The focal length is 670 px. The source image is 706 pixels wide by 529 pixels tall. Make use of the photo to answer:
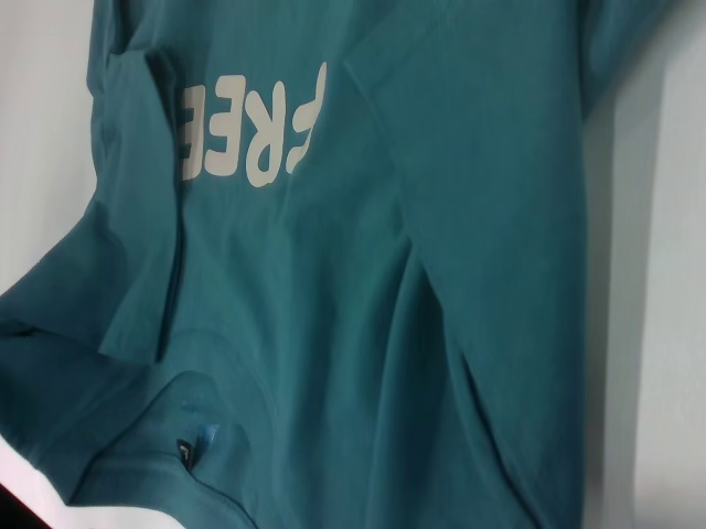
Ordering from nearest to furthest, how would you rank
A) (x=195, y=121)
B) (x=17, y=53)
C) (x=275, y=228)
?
1. (x=275, y=228)
2. (x=195, y=121)
3. (x=17, y=53)

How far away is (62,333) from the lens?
44.2 cm

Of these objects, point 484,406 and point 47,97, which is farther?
point 47,97

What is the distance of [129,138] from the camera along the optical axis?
42.7cm

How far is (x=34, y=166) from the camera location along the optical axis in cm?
62.5

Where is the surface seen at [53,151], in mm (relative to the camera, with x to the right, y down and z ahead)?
(-266, -101, 588)

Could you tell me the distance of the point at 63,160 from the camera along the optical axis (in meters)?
0.569

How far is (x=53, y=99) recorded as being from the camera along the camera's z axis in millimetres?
596

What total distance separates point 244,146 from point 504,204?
0.178 meters

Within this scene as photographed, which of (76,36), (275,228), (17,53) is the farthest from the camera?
(17,53)

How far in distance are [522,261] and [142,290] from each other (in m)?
0.274

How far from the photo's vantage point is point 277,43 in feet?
1.095

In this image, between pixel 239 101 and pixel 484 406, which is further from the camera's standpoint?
pixel 239 101

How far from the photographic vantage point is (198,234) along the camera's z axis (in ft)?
1.239

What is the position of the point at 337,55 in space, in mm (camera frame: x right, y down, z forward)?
(-10, -93, 293)

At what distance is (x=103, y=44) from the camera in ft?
1.521

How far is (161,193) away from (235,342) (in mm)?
117

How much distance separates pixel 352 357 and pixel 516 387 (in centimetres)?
8.3

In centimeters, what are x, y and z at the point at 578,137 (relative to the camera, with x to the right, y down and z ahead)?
(6.5, -3.9, 20.1)

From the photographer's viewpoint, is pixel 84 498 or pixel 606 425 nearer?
pixel 606 425

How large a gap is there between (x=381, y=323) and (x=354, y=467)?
0.199ft

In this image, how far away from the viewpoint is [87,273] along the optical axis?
45.7cm

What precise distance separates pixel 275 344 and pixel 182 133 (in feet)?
0.526
